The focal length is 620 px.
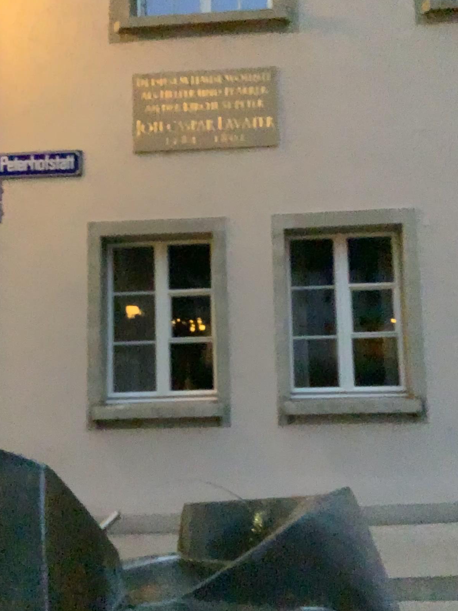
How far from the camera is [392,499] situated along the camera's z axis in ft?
14.6

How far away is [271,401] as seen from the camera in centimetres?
461

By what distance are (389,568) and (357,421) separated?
138 cm

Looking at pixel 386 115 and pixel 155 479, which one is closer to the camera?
pixel 155 479

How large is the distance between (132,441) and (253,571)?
3.25m

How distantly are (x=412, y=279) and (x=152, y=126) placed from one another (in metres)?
2.37

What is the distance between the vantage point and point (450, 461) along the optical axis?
4.45 metres

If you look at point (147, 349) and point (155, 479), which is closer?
point (155, 479)

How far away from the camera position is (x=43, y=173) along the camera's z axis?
16.4 ft

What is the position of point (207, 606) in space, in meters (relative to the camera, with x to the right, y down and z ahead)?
(-0.05, 0.76, 1.56)

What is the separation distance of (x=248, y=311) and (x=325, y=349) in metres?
0.70

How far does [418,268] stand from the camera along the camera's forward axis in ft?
15.3

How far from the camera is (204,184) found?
16.0 ft

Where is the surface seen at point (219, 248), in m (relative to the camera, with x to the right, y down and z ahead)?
(-0.08, -0.45, 4.81)

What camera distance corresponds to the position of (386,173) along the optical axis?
15.7 feet

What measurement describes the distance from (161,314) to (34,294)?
1001 mm

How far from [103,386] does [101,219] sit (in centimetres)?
132

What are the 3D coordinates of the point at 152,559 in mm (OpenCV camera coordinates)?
(-247, 825, 2002)

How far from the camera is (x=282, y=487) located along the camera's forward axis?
14.9 ft

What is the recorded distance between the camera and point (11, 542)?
1304 millimetres
